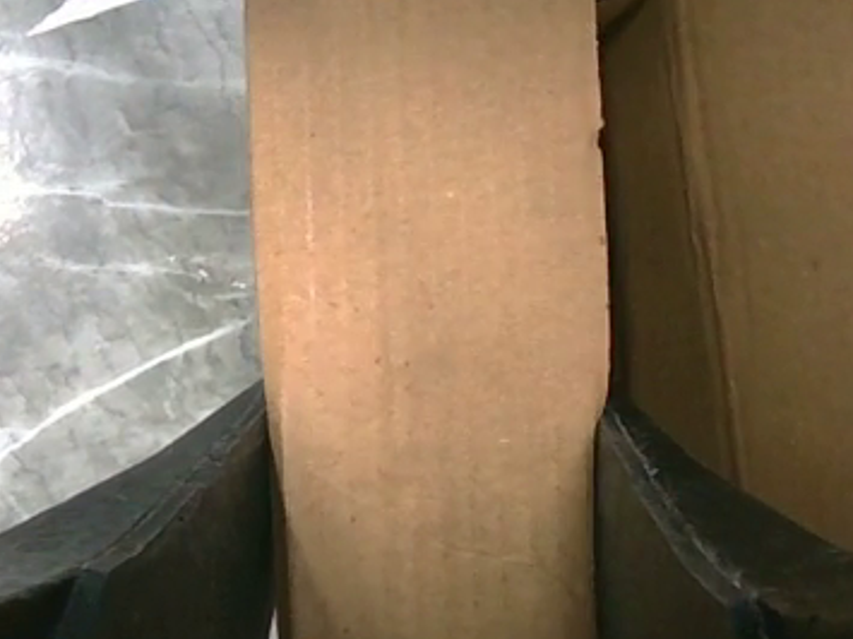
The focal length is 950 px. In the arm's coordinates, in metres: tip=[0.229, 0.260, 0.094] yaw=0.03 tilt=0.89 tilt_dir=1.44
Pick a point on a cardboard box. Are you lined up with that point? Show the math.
Cardboard box: pixel (844, 303)
Where the gripper would land, going straight down: (435, 402)
Gap right in the picture ≈ 0.043 m
Gap up in the picture ≈ 0.017 m
Picture right, in the arm's axes = (cos(yaw), sin(yaw)) = (cos(0.03), sin(0.03)) = (1.000, 0.030)
Picture up, in the arm's axes = (-sin(yaw), cos(yaw)) = (-0.030, 1.000)
Move = gap right × picture right + gap up × picture up = 0.043 × (1.000, 0.030) + 0.017 × (-0.030, 1.000) = (0.042, 0.018) m
Goal = tip + move = (0.229, 0.260) + (0.042, 0.018) = (0.271, 0.278) m
Length of the move = √(0.042² + 0.018²) = 0.046 m
Lined up (within 0.02 m)? 0.046 ≥ 0.02, so no
